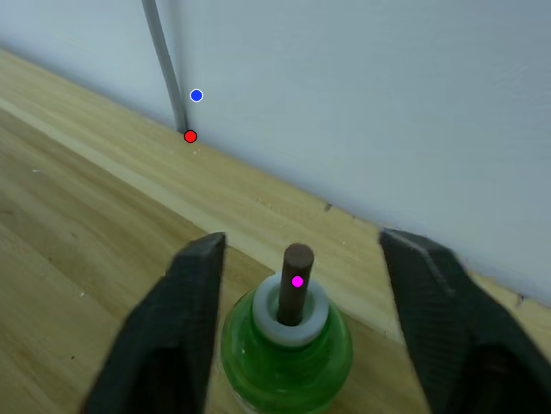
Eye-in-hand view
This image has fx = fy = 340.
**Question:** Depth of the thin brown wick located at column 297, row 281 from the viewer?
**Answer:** Around 8.7 cm.

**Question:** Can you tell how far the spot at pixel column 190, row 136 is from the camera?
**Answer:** Around 24.8 cm.

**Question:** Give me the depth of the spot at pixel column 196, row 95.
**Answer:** Around 21.7 cm.

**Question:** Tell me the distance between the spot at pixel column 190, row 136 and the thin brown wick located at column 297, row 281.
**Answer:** Around 19.0 cm.

